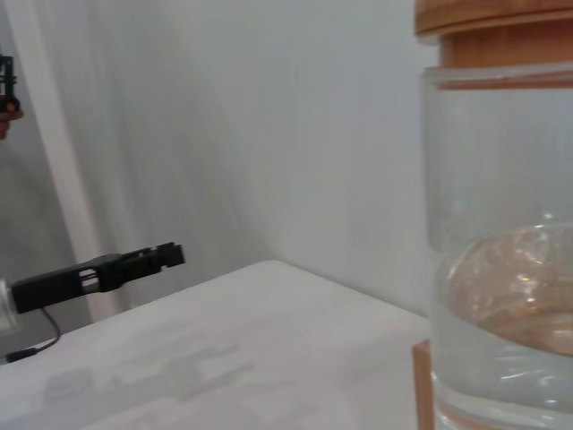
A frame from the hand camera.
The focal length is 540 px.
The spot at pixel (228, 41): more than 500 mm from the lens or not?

yep

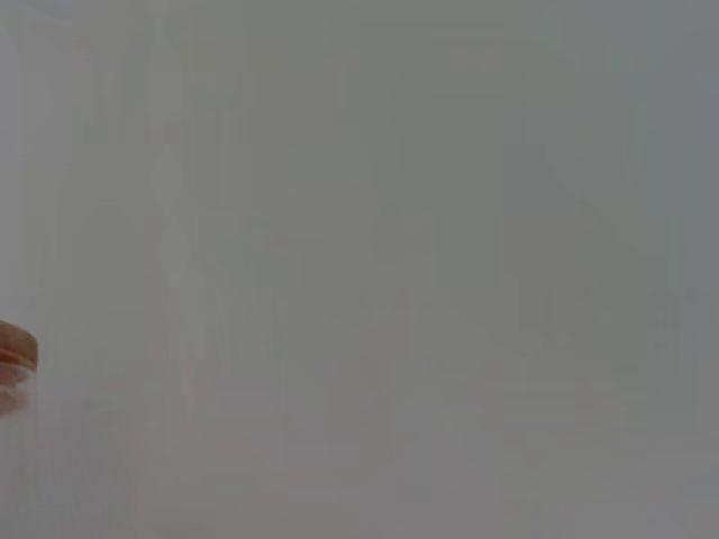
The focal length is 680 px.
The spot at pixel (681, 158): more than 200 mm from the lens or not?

yep

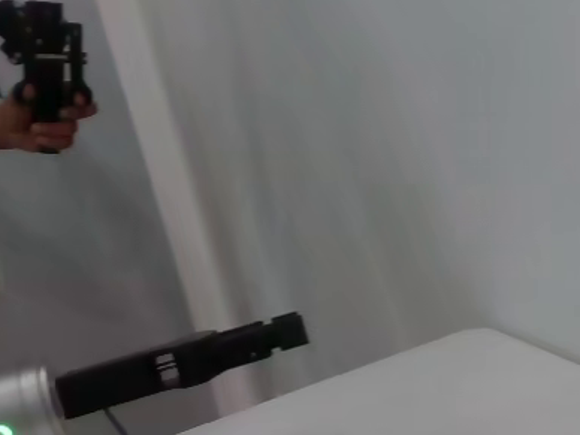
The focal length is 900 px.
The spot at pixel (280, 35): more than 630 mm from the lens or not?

yep

